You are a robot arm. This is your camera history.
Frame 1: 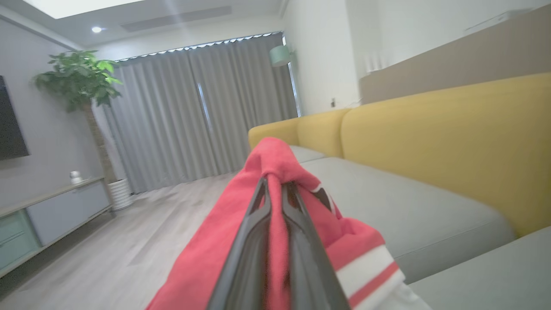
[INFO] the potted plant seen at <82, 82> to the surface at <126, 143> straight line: 1.16 m
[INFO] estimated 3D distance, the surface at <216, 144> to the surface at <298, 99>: 1.52 m
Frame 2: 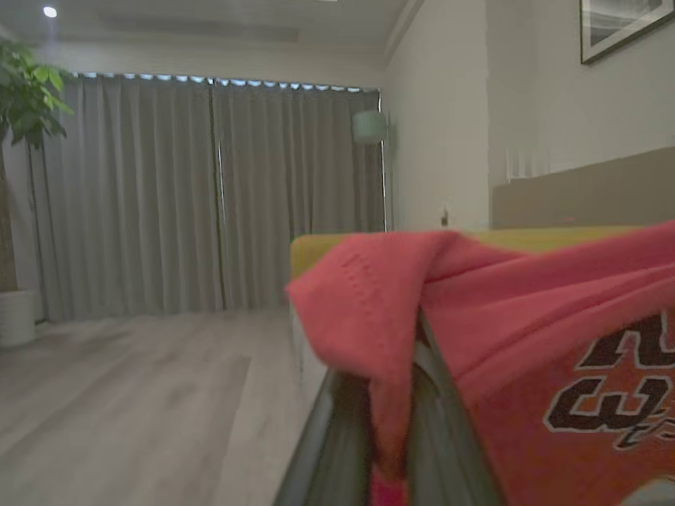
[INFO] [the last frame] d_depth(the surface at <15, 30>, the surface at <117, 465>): 1.90 m
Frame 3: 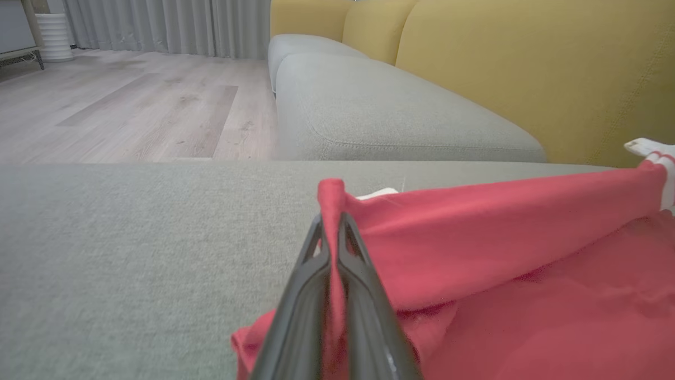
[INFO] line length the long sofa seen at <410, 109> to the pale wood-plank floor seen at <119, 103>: 1.63 m
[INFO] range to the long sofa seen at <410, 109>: 0.60 m
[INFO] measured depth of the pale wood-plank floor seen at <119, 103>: 1.46 m
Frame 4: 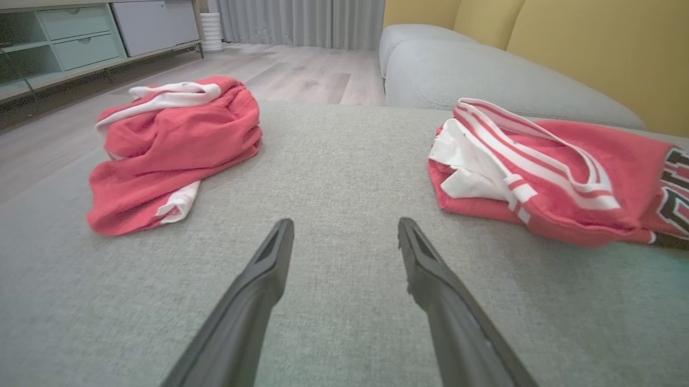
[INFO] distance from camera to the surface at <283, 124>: 0.33 m
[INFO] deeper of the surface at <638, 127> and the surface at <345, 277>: the surface at <638, 127>
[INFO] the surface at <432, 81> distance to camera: 0.67 m
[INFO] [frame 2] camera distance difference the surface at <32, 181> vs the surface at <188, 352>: 0.98 m
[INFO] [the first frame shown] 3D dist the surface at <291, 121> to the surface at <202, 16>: 2.04 m
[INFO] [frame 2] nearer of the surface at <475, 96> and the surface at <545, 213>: the surface at <545, 213>
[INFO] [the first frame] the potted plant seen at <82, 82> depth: 2.29 m
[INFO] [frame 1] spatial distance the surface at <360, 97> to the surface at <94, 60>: 3.03 m
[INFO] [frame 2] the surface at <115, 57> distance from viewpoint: 3.22 m
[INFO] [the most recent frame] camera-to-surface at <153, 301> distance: 0.15 m
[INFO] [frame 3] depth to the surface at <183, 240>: 0.17 m
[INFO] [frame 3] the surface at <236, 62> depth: 2.87 m
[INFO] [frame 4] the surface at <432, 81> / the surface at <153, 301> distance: 0.72 m
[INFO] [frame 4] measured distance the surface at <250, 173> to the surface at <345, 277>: 0.13 m
